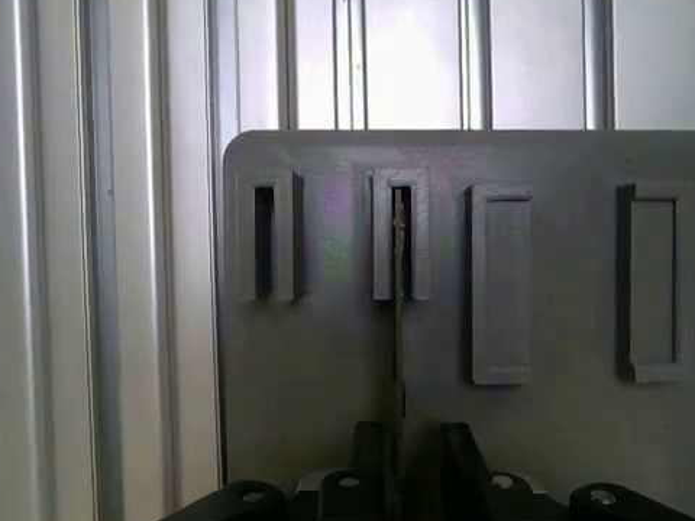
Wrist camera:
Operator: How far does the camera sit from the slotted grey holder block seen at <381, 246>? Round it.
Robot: 16 centimetres
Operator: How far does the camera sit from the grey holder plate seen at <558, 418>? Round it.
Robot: 17 centimetres
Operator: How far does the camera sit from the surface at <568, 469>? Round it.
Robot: 17 centimetres
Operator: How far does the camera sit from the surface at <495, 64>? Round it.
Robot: 18 centimetres
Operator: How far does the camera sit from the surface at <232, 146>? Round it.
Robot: 17 centimetres
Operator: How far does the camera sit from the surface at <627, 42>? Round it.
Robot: 18 centimetres
